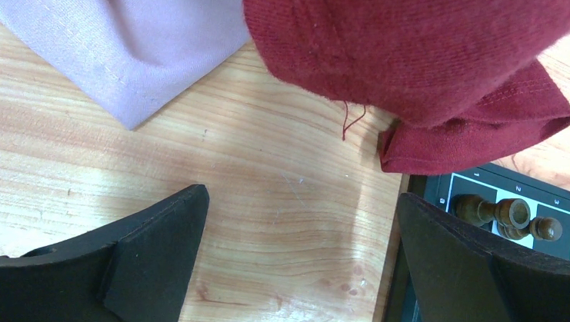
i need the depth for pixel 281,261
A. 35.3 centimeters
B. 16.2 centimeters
B
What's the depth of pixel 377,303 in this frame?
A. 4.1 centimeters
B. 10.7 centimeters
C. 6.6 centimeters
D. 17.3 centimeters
D
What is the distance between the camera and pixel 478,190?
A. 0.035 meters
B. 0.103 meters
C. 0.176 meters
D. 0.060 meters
C
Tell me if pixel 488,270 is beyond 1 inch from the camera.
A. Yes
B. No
A
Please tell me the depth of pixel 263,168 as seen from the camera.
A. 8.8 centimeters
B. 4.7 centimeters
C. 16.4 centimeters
C
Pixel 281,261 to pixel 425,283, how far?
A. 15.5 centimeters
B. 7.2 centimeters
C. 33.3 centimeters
B
